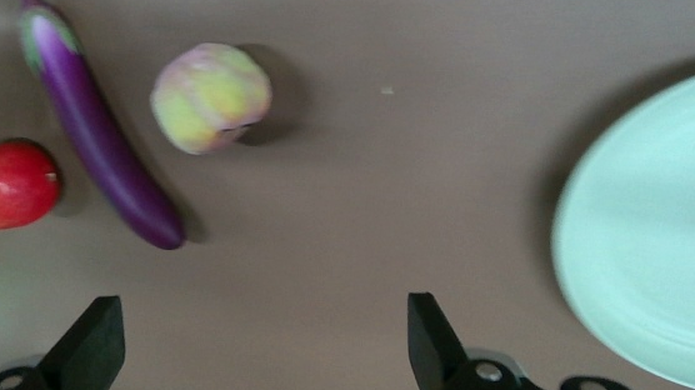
Question: Which border of the frame, left or right, lies furthest from the apple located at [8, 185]?
Answer: right

Question: Bucketing x into two bins where bin 0 is the left half, which does the apple fall in, column 1 or column 0?
Answer: column 0

Question: From the camera's view, which side of the gripper, left or right, is opposite the side the eggplant is on?
Answer: right

Question: Suppose a robot must pull the eggplant, not push it, so it ends up further off-centre in the image. Which side of the eggplant should the gripper hold, left or right?
Answer: left

